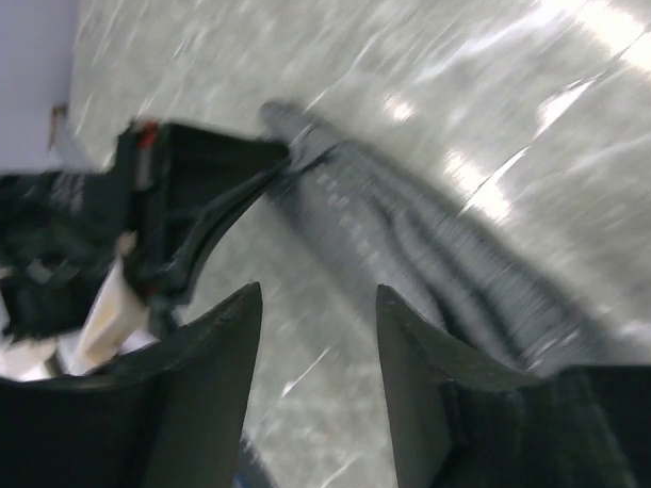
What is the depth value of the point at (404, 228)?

0.242m

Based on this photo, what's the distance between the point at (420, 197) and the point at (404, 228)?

0.020m

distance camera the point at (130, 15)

0.421m

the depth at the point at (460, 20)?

0.205m

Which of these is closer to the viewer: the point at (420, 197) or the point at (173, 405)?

the point at (173, 405)

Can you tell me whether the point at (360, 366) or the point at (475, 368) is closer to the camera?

the point at (475, 368)

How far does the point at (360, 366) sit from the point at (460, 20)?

0.228m

